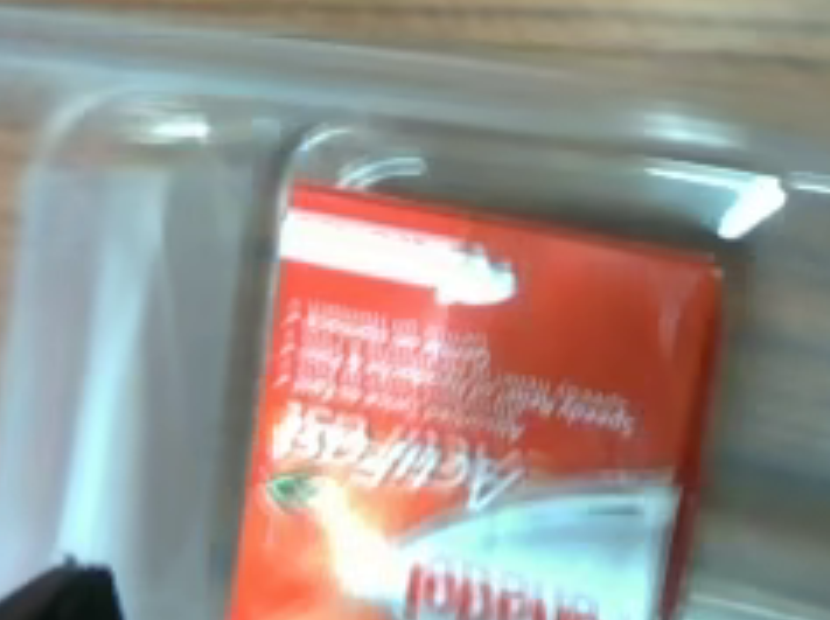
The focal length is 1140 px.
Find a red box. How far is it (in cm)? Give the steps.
Location: (488, 345)
Edge pixels: (255, 469), (680, 540)
Apparent span = √((680 - 255)² + (540 - 469)²) = 431 px
True span ≈ 6.9 cm
Depth = focal length · true span / apparent span = 1140 · 6.9 / 431 = 18.3 cm
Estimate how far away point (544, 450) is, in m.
0.171
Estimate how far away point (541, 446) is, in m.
0.171
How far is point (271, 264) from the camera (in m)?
0.221
